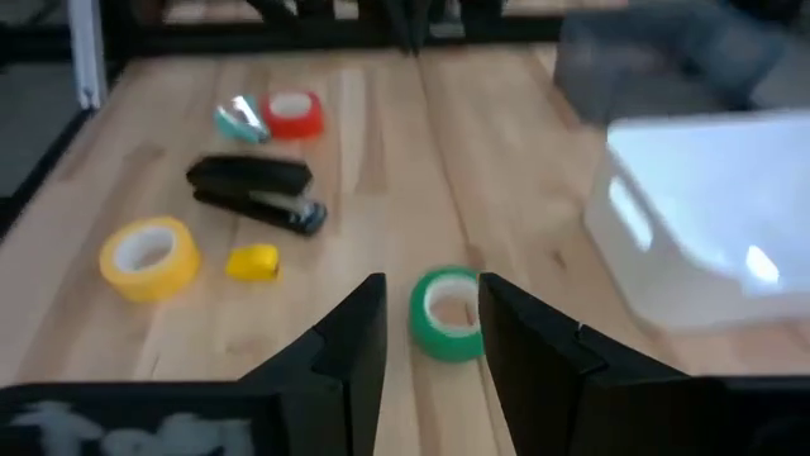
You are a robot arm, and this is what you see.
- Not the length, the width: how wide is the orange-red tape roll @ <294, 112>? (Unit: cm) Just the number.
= 5.9
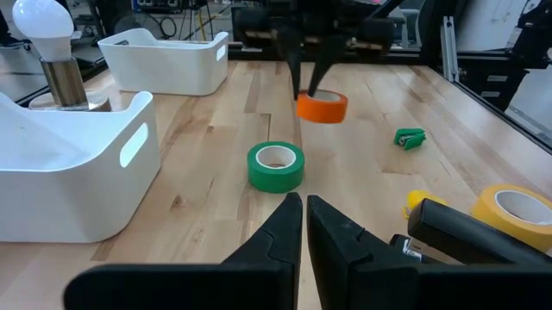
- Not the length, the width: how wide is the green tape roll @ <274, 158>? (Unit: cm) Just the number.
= 5.6
